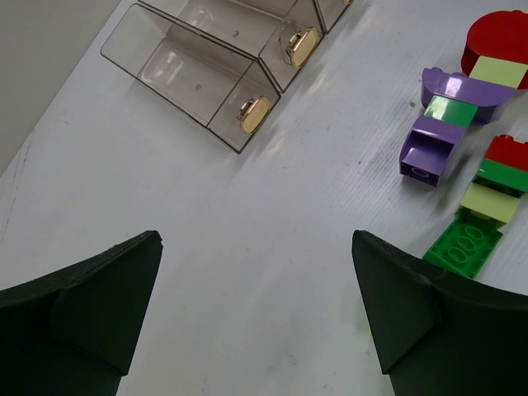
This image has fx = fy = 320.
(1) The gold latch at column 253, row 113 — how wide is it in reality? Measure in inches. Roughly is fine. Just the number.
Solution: 1
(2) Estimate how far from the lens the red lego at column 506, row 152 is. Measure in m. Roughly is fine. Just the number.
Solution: 0.23
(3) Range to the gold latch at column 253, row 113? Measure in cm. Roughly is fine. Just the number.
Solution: 31
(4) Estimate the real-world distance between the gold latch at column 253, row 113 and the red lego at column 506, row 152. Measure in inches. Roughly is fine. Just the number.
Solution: 8
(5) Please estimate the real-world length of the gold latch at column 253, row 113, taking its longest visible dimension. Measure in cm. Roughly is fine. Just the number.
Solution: 4
